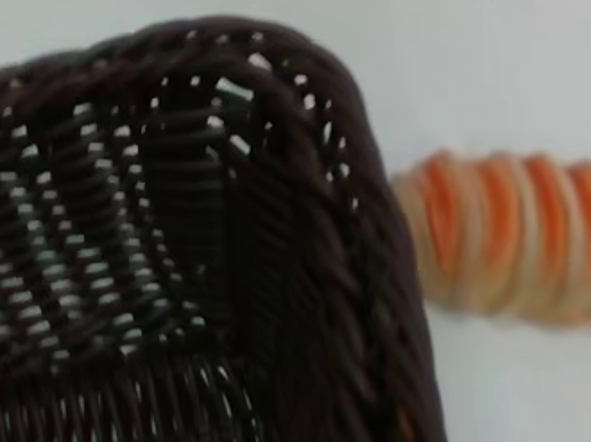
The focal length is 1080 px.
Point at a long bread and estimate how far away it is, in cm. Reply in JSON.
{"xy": [561, 235], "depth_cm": 39.0}
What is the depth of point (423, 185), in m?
0.403
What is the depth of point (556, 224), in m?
0.390
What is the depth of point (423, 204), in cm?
40.1
